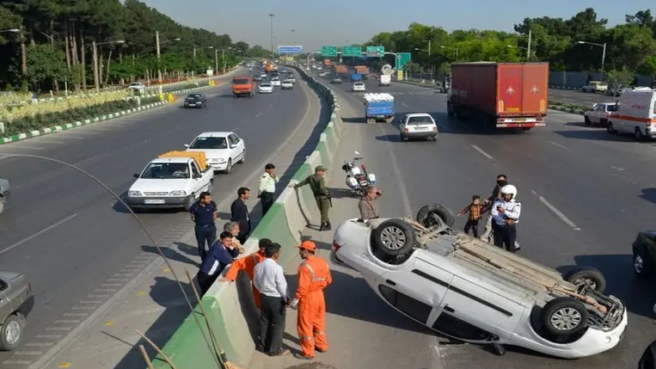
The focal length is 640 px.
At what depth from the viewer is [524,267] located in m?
8.67

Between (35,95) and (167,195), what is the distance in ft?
185

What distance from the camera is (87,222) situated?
15.2m

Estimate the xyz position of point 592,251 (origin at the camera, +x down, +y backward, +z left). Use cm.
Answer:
(128, -1214, -504)

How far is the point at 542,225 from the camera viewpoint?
46.4 feet

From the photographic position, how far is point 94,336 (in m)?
8.70

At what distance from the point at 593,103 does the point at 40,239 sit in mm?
49885

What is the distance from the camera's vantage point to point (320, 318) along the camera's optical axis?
773 centimetres

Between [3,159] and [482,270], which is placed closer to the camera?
[482,270]

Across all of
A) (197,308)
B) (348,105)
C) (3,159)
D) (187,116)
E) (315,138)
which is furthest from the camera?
(348,105)

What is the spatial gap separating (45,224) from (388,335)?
979 cm

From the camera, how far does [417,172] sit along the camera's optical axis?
21.2 metres

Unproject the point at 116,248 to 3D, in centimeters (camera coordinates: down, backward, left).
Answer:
(128, -1293, 424)

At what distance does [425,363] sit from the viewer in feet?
25.1

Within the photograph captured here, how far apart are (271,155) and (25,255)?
46.9ft

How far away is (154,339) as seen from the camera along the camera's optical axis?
8.55 metres

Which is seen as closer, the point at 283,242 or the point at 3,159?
the point at 283,242

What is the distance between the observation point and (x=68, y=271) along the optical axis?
11.4 meters

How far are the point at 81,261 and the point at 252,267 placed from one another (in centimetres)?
525

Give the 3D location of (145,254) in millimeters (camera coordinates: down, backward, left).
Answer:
(1350, -12491, 3530)

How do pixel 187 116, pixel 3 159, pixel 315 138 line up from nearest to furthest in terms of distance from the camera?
pixel 3 159
pixel 315 138
pixel 187 116

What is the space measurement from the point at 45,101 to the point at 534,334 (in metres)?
49.7
